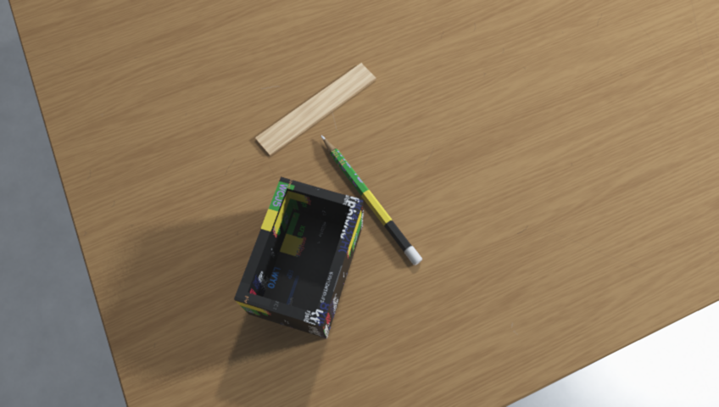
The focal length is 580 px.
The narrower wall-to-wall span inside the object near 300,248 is 5 centimeters.
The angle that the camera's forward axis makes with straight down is 21 deg.
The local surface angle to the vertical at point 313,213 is 1 deg.
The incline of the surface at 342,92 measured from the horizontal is 0 deg.
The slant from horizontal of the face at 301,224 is 0 deg.
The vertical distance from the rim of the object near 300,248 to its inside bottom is 5 centimeters.
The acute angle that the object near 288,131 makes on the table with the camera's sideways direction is 40 deg.
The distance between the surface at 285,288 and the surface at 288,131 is 15 centimeters.
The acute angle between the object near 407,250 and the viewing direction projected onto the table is 35 deg.
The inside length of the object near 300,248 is 9 centimeters.
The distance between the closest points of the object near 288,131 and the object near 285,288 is 5 centimeters.
